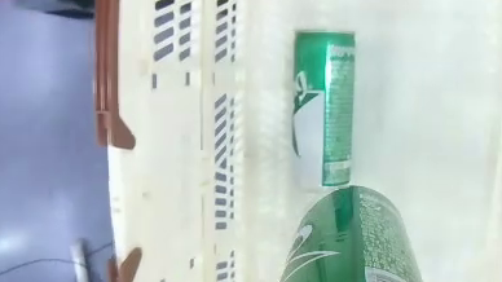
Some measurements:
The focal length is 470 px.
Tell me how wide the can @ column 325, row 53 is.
4.7 cm
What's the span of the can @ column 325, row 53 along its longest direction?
12.5 cm
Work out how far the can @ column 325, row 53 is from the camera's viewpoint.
35.8 cm
